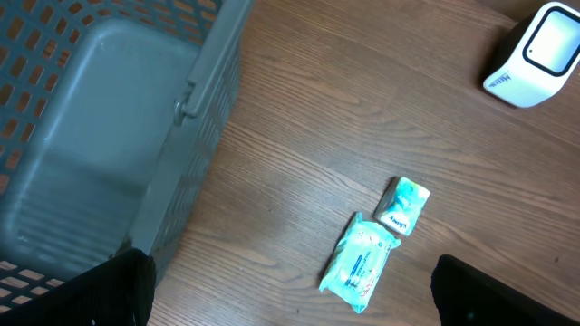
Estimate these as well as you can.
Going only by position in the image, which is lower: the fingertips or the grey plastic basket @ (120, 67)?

The fingertips

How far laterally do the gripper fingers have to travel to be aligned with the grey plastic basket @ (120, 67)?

Left 25.0 centimeters

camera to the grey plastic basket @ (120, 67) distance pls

42.4 centimeters

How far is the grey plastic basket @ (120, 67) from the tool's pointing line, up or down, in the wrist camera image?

Up 1.2 centimeters

